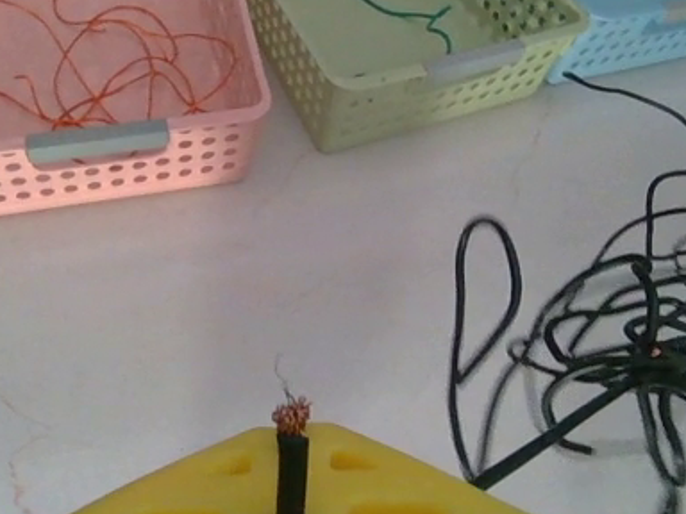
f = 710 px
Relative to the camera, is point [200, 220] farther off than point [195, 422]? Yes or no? yes
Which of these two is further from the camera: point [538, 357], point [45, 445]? point [538, 357]
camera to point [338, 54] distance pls approx. 556 millimeters
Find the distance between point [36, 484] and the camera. approx. 362 millimeters
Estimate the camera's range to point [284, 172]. approx. 492 millimeters
